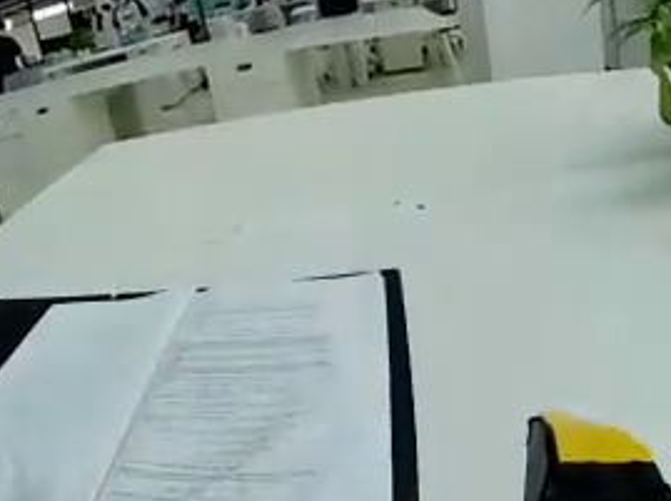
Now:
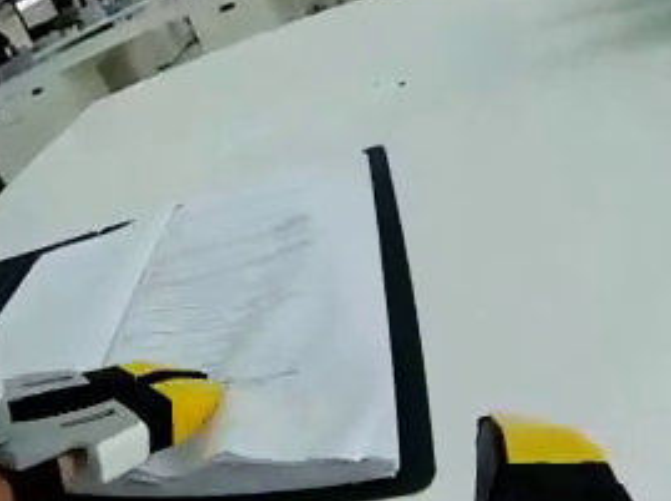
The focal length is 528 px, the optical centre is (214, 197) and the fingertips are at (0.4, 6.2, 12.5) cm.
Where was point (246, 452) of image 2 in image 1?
out of view
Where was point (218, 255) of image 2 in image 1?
[237, 352]
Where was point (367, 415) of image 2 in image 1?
out of view
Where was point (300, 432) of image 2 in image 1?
out of view
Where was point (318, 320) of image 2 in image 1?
[326, 429]
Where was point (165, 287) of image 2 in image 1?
[185, 373]
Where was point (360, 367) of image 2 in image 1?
[361, 477]
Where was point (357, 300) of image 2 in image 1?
[364, 415]
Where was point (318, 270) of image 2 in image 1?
[331, 384]
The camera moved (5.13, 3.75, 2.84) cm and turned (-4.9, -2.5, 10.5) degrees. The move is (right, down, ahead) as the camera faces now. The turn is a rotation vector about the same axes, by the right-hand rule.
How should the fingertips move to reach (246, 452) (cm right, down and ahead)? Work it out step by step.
In image 1: out of view, so can't triangulate
Depth ≈ 22.2 cm
Right of the camera ≈ 1.5 cm
Down from the camera ≈ 11.7 cm
Offset = (right, down, depth) - fingertips = (1.5, 11.7, 22.2) - (0.4, 6.2, 12.5) = (1.1, 5.5, 9.7) cm
Between the fingers? no
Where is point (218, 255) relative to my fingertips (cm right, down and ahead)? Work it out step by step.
In image 1: (237, 352)
Lens distortion: small
Corrected for the turn = (237, 352) rotated by (4.9, 2.5, -10.5) degrees = (283, 296)
Parallax in x = 283 - 218 = 65 px
Pixels from centre = 283 - 214 = 69 px
Depth = (focal length × move right - pixels from centre × move ahead) / parallax = (528 × 5.13 - 69 × 2.84) / 65 = (2708.64 - 195.96) / 65 = 2512.68 / 65 = 38.7 cm
Right of the camera = (x - centre x) × depth / focal length = (218 - 214) × 38.7 / 528 = 0.3 cm
Down from the camera = (y - centre y) × depth / focal length = (255 - 197) × 38.7 / 528 = 4.3 cm
Offset = (right, down, depth) - fingertips = (0.3, 4.3, 38.7) - (0.4, 6.2, 12.5) = (-0.1, -1.9, 26.2) cm
Between the fingers? no
